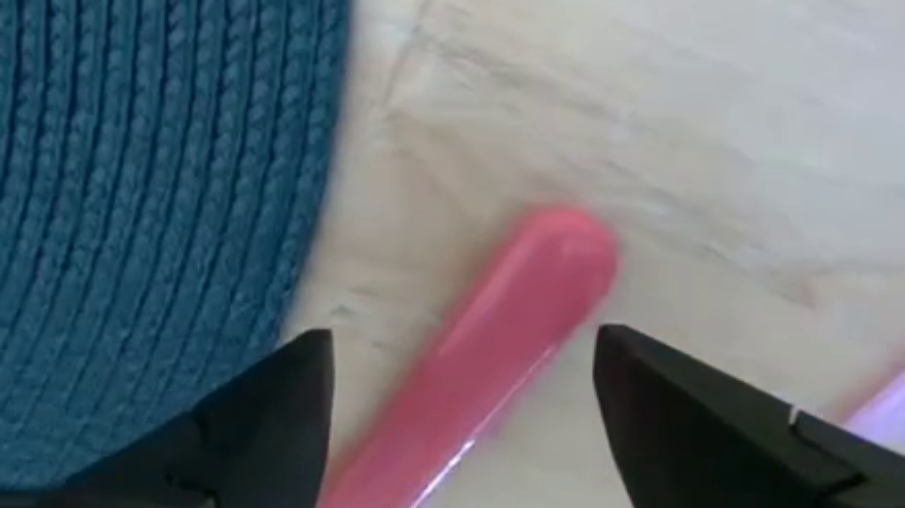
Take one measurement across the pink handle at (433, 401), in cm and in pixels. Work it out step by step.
Physical size ≈ 1.7 cm
Endpoints: (406, 380), (475, 435)
Size in pixels = √((475 - 406)² + (435 - 380)²) = 88 px
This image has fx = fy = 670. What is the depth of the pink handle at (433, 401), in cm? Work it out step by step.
Depth = focal length · physical size / size in pixels = 670 · 1.7 / 88 = 12.9 cm
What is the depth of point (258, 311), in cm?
12.3
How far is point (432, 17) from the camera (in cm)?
11.3
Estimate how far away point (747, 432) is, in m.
0.068
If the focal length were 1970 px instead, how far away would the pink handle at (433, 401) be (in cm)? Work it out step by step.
Depth = focal length · physical size / size in pixels = 1970 · 1.7 / 88 = 38.1 cm
